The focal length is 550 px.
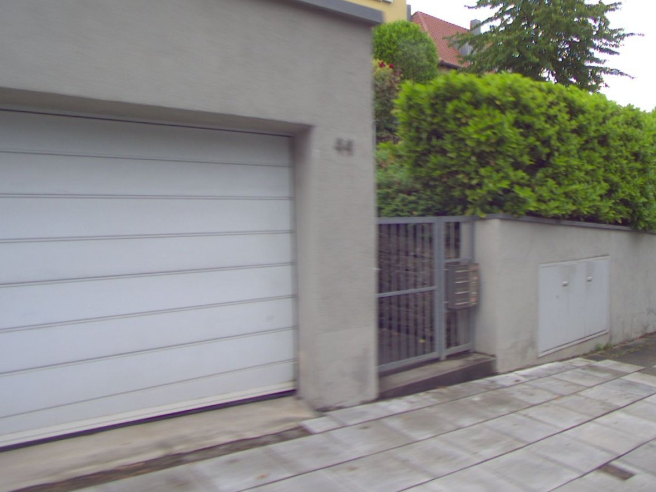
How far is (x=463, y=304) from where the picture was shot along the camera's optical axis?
575 cm

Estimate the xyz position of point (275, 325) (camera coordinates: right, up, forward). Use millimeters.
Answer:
(-424, -644, 4688)

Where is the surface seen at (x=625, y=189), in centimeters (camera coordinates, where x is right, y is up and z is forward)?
(413, 76, 729)

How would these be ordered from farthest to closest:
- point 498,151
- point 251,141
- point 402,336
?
1. point 402,336
2. point 498,151
3. point 251,141

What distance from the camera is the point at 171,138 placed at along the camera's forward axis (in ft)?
13.7

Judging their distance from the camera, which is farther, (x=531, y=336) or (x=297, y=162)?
(x=531, y=336)

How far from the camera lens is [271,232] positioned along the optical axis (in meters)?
4.65

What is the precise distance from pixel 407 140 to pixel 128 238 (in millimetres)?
3572

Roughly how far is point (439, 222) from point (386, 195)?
52.4 inches

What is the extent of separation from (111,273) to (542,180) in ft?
15.0

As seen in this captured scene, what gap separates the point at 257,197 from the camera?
4.54 m

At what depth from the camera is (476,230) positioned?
5975mm

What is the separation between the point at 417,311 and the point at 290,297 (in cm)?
250

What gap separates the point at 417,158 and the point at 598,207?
8.75 ft

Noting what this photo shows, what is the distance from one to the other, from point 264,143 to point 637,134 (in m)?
5.77

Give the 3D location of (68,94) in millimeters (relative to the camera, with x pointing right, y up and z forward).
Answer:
(-1521, 864, 3481)

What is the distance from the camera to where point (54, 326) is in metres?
3.80

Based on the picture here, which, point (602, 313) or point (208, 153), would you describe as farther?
point (602, 313)

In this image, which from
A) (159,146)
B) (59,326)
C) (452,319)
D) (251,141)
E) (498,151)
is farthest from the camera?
(452,319)

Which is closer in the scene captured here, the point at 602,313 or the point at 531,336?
the point at 531,336

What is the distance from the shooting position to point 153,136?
411cm

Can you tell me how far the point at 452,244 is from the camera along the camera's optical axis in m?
6.75

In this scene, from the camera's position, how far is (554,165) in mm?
6214
